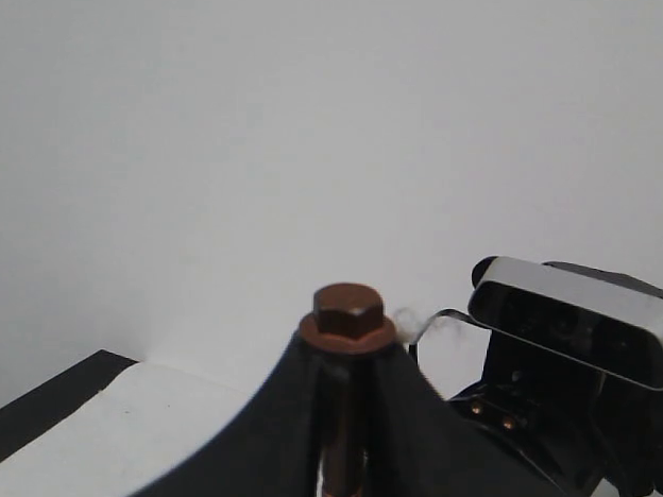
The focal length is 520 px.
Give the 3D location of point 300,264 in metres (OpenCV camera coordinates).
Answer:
(-0.038, 0.020, 0.642)

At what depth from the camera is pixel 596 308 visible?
0.18 metres

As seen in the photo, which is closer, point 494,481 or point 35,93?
point 494,481

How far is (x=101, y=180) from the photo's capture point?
0.68 m

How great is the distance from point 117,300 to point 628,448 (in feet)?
2.20

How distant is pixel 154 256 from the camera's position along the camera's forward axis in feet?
2.30

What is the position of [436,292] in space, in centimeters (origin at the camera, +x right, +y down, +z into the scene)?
(12.0, 5.0, 60.4)

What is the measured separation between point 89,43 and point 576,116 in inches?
21.44

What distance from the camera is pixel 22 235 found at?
0.75 meters

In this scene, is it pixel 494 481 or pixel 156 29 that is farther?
pixel 156 29

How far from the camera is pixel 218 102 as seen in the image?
1.967 feet

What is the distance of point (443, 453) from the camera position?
73 millimetres

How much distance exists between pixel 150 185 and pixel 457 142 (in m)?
0.38

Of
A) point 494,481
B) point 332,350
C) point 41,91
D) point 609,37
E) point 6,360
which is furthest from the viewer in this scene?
point 6,360

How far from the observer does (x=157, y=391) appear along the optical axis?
2.399ft

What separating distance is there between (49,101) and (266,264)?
34.3 centimetres

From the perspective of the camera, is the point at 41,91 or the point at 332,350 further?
the point at 41,91

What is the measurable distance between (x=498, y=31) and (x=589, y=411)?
1.283 ft

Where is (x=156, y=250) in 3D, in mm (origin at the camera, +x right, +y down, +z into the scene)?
(-231, 2, 697)

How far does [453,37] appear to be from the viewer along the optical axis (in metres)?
0.50

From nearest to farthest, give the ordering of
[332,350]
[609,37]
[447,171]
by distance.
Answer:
[332,350] < [609,37] < [447,171]

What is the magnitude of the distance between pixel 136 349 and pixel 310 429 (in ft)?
2.43

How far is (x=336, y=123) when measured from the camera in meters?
0.57
